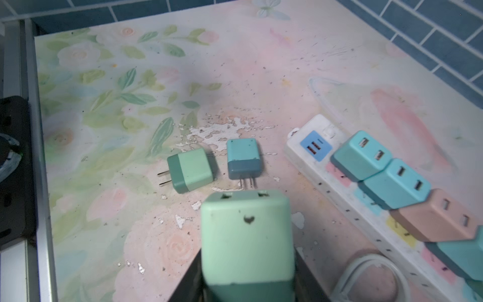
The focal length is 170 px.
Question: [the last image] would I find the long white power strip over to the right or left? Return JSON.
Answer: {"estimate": "right"}

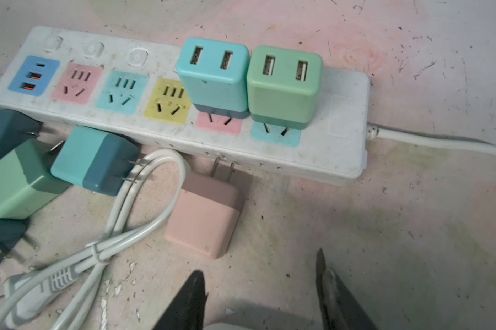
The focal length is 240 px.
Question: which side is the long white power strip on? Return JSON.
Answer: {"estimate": "right"}

